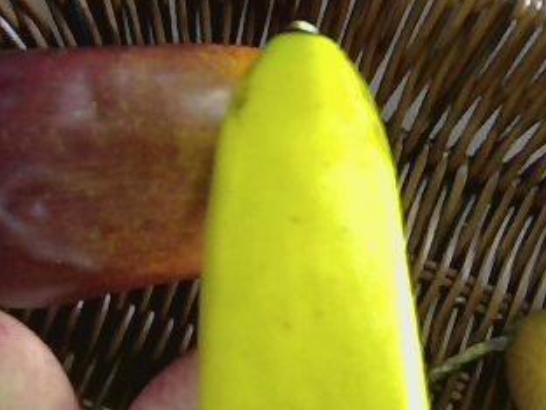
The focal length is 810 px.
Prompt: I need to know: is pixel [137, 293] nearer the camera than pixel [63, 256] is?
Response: no

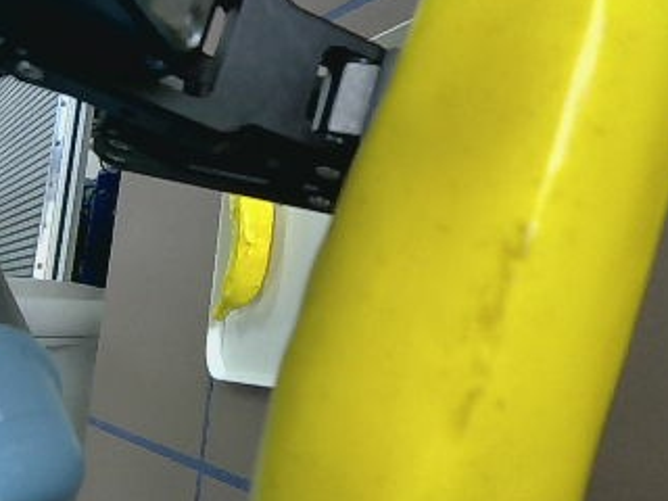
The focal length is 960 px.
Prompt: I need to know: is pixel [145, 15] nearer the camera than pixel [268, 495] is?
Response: no

